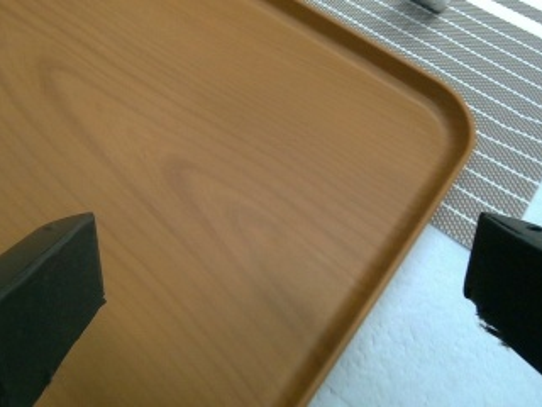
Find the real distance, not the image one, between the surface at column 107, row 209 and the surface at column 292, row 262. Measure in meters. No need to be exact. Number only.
0.09
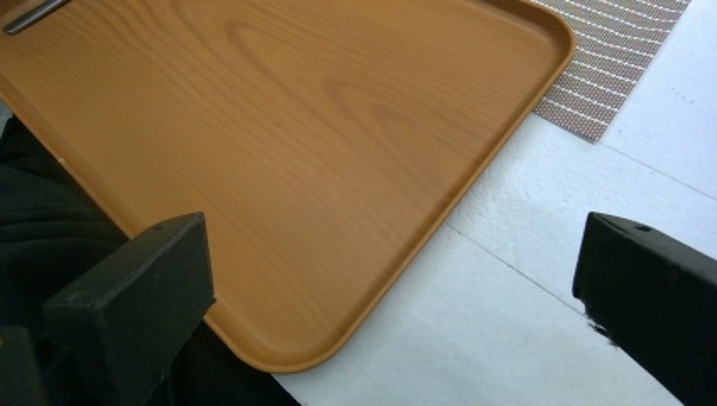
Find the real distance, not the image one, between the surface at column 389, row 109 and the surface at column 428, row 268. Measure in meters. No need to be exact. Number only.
0.10
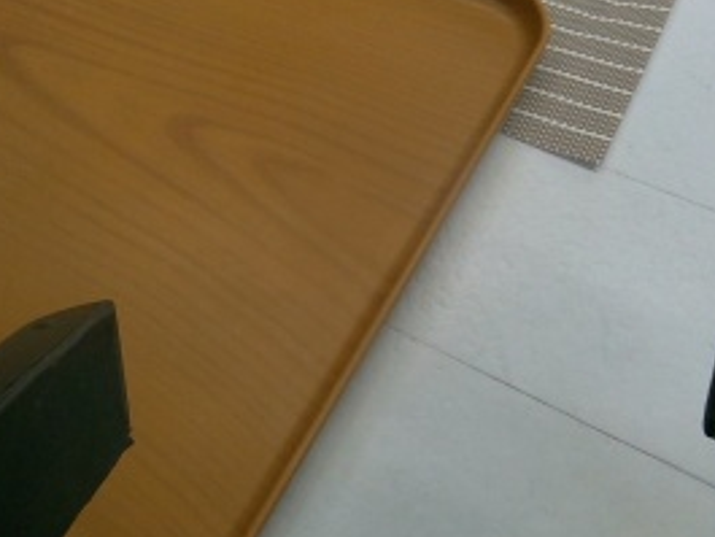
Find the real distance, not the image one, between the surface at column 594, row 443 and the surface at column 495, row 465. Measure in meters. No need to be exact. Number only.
0.03
